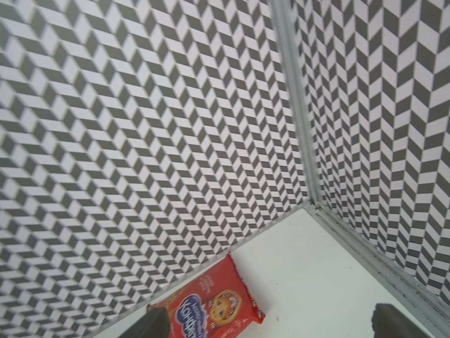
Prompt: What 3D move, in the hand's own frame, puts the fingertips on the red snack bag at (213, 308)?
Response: left by 8.6 cm, down by 32.5 cm, forward by 23.6 cm

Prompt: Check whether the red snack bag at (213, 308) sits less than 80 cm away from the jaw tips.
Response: yes

